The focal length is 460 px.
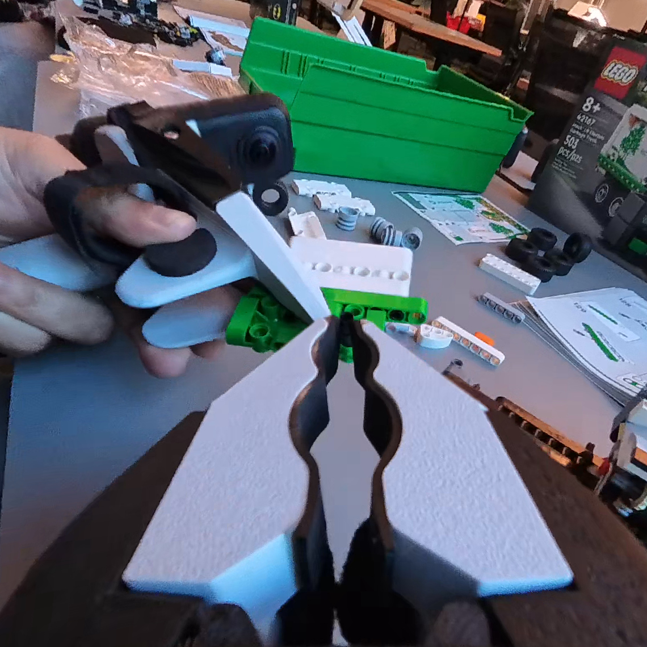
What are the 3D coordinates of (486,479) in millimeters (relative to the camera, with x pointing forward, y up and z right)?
(75, -27, 29)

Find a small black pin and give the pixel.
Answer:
(345, 321)

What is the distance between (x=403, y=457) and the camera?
0.266 ft

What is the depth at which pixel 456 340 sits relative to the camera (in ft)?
1.039

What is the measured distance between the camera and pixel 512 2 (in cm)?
451.4

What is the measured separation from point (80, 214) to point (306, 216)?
0.253 metres

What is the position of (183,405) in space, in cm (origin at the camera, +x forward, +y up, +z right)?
(22.2, -4.1, -6.6)

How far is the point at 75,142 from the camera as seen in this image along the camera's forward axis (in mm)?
241

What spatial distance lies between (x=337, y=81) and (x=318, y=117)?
3.6cm

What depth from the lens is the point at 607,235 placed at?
524mm

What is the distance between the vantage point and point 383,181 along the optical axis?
55.3cm

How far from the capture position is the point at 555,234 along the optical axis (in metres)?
0.553

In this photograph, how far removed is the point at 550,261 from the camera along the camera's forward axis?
44.3cm
